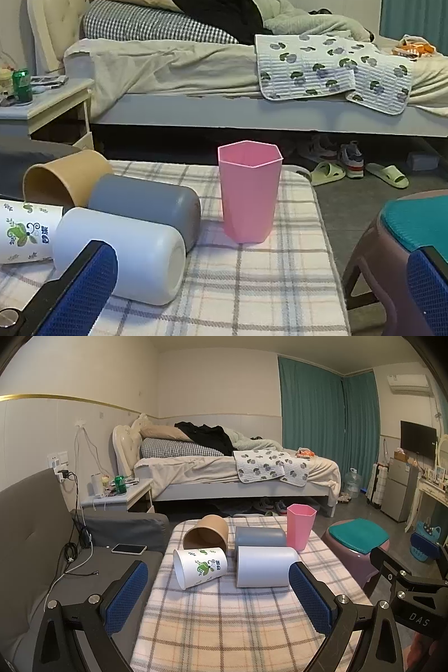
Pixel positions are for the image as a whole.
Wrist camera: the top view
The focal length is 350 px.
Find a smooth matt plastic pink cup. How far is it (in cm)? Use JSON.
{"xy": [249, 190], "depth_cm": 33.2}
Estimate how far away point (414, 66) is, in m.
1.400
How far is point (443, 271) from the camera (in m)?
0.085
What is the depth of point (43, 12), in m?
1.240
